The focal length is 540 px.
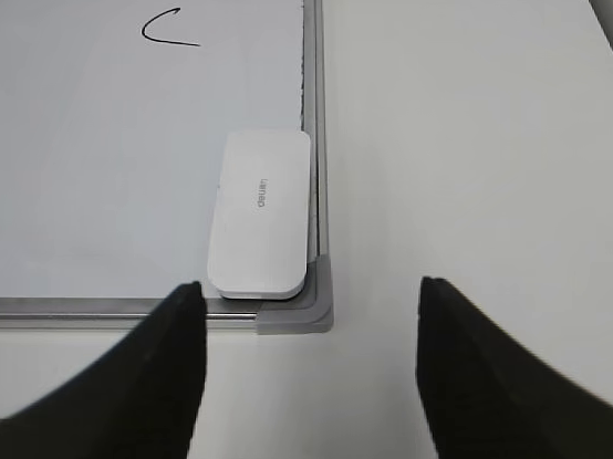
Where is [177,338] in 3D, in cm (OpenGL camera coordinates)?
(-2.2, -1.9, -9.7)

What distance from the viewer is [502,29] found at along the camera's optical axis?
52.5cm

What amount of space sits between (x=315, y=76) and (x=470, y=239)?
0.203m

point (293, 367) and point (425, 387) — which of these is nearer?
point (425, 387)

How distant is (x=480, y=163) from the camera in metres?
0.422

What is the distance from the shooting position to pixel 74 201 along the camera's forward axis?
395mm

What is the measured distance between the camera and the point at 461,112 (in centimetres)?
45.6

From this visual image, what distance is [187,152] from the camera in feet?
1.388

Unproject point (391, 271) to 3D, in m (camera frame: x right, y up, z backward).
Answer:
(0.057, -0.028, -0.367)

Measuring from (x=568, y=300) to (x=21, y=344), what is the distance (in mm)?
342

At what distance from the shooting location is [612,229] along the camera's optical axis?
0.385 metres

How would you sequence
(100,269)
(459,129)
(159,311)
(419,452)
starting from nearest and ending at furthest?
(159,311)
(419,452)
(100,269)
(459,129)

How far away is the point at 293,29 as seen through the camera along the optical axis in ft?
1.691

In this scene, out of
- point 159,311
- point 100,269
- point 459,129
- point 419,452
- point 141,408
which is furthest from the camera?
point 459,129

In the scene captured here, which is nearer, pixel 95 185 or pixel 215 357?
pixel 215 357

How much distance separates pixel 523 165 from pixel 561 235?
0.067 m

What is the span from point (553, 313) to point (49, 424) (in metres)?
0.337

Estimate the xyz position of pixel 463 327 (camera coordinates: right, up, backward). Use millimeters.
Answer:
(27, -17, -95)

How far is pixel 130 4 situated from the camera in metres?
0.538

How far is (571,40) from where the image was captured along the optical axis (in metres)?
0.514

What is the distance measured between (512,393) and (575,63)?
1.649 ft

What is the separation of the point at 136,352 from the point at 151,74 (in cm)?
43.1

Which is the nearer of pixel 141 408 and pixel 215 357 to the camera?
pixel 141 408
